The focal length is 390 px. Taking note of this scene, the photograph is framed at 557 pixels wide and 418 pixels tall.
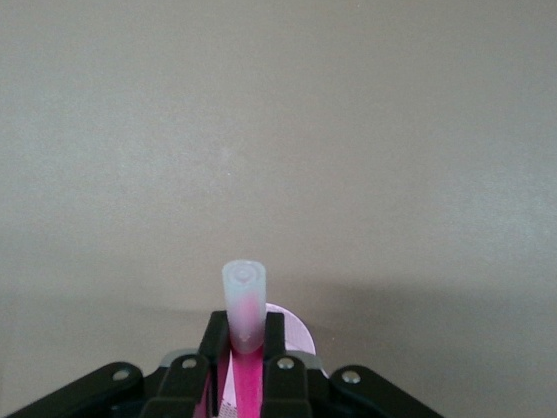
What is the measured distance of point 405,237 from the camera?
29.0cm

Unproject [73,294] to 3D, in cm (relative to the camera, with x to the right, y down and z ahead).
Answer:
(-15.6, 6.5, 29.0)

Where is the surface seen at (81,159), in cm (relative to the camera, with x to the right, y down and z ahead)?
(-15.2, -3.8, 29.5)

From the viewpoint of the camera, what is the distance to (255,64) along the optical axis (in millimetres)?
297

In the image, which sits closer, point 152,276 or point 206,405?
point 206,405

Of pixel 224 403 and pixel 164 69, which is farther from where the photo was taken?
pixel 164 69

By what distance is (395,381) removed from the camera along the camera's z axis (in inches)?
11.21

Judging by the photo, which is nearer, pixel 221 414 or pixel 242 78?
pixel 221 414

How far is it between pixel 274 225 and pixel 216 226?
0.04 metres

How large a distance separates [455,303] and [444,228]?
0.183 feet

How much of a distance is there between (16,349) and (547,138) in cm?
43.2

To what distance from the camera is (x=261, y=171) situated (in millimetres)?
293

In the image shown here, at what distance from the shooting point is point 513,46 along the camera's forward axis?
0.30 meters

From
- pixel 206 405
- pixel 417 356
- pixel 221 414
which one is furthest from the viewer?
pixel 417 356

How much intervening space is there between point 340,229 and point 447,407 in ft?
0.49

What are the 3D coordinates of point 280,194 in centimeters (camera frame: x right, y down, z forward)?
(0.1, -1.1, 29.2)

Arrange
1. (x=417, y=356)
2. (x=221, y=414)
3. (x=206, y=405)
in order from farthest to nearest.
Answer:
(x=417, y=356), (x=221, y=414), (x=206, y=405)

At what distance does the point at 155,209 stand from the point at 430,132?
0.709ft

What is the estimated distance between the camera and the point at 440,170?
29.2 centimetres

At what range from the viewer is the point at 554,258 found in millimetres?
288

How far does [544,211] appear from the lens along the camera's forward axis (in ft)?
0.95

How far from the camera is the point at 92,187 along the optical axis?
294 mm

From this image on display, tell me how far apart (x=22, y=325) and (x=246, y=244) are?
0.596 ft
